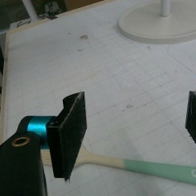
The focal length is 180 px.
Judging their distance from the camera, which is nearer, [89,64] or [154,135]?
[154,135]

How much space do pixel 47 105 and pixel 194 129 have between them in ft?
0.70

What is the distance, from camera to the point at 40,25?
0.51 m

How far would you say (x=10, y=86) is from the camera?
0.32 m

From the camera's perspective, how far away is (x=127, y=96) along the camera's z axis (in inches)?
9.40

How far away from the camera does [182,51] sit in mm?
285

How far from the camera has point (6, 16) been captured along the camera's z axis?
235.8 cm

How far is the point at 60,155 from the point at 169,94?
188mm

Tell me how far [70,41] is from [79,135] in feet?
1.11

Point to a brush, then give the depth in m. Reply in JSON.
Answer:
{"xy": [149, 167], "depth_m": 0.160}

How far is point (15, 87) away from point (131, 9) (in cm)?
32.2

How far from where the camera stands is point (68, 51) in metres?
0.36

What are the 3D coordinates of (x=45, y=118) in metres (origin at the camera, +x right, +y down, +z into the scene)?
(-0.023, 0.009, 0.083)

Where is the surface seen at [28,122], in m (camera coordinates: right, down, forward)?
(-0.030, 0.011, 0.081)

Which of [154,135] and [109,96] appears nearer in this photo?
[154,135]

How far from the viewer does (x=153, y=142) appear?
0.600 feet

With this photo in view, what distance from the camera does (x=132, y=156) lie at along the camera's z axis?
178 millimetres

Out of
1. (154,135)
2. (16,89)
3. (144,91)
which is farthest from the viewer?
(16,89)
